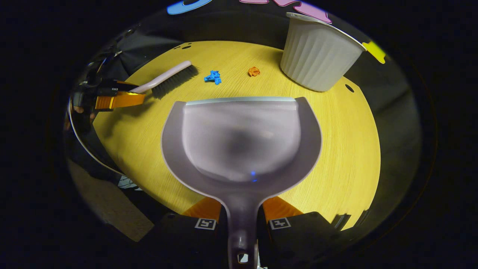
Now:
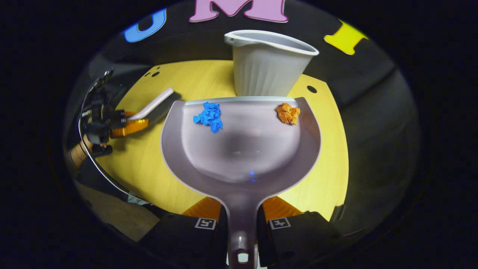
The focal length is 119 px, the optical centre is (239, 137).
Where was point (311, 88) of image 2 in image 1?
[349, 87]
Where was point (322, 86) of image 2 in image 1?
[357, 88]
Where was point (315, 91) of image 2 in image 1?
[352, 91]
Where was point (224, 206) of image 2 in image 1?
on the gripper
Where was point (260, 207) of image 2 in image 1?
on the gripper
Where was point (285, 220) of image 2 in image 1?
on the gripper
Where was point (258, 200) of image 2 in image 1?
on the gripper
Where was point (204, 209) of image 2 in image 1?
on the gripper
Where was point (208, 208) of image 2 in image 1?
on the gripper
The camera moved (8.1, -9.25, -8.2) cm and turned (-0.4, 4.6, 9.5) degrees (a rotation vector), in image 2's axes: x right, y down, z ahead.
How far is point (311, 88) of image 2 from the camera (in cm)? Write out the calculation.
Match in image 1: (349, 87)
Lens distortion: too large to triangulate
Depth ~ 42.9 cm
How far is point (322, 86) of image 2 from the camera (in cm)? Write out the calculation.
Match in image 1: (357, 88)
Lens distortion: too large to triangulate
Depth ~ 44.9 cm
